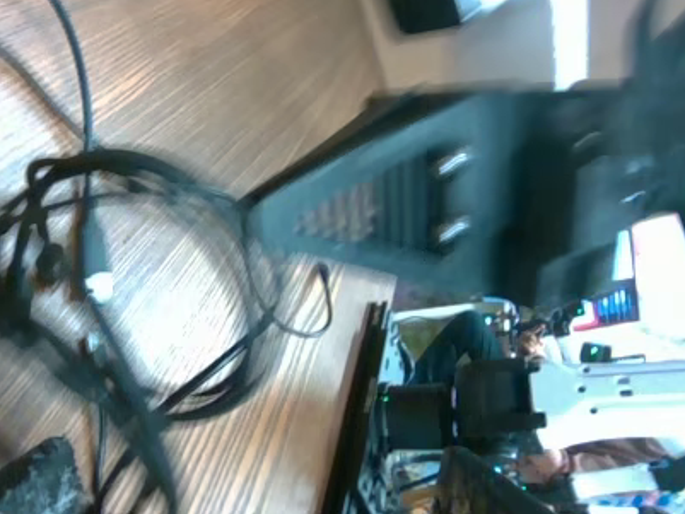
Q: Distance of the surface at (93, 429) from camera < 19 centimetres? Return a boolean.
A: False
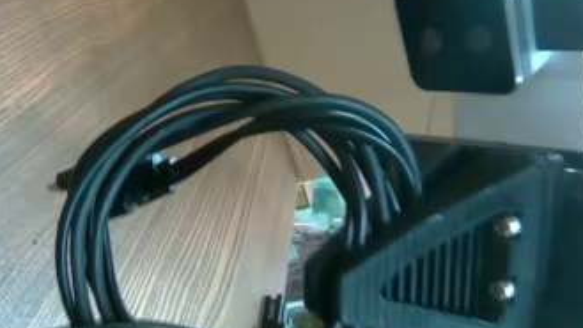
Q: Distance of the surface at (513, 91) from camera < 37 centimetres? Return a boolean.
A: True
